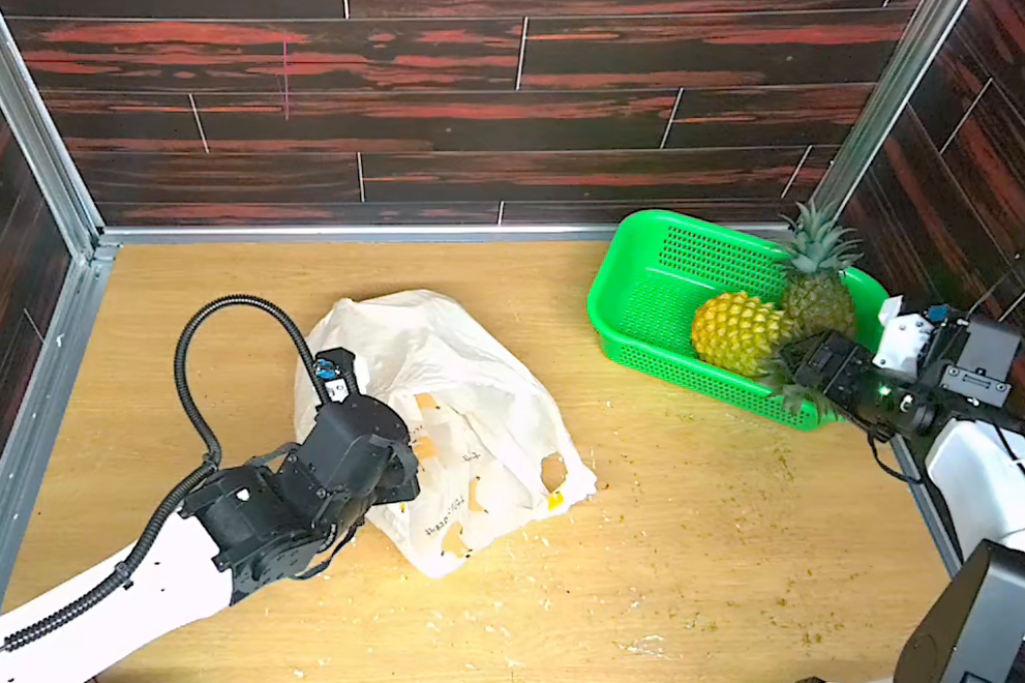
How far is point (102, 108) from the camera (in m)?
1.07
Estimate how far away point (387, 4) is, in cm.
94.2
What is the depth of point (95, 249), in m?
1.24
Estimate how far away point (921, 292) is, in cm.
99.3
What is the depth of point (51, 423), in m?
1.04
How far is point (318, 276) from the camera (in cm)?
118.7
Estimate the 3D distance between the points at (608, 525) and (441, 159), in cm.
57.7
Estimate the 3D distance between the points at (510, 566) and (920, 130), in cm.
78.4
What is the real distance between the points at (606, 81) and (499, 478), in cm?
55.0
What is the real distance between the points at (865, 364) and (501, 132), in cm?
56.9
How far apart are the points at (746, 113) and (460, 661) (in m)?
0.83
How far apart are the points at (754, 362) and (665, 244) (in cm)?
26.7
